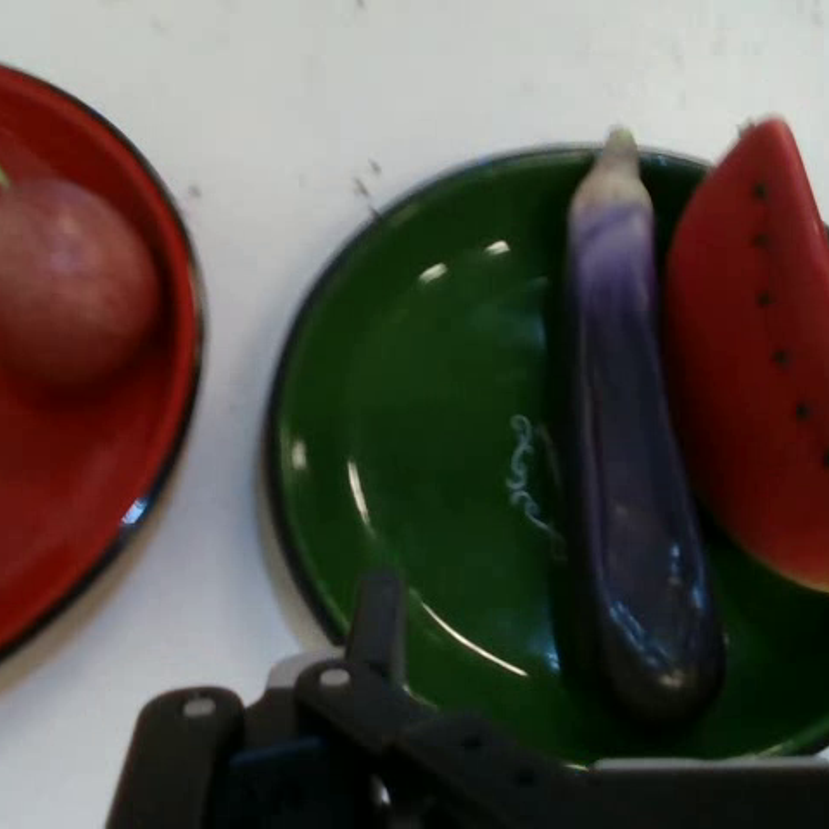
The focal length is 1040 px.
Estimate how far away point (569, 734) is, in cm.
31.6
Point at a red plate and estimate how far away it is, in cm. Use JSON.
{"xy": [28, 487], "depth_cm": 34.4}
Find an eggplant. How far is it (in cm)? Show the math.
Pixel: (641, 569)
Edges: (579, 187), (668, 721)
Apparent span = sqrt((668 - 579)**2 + (721 - 187)**2) = 541 px
True span ~ 18.0 cm
Depth = focal length * true span / apparent span = 1040 * 18.0 / 541 = 34.6 cm
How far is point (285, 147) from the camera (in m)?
0.408
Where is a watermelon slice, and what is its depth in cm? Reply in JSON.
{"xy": [803, 465], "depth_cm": 30.0}
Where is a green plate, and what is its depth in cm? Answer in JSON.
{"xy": [411, 461], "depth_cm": 35.4}
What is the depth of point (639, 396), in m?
0.340
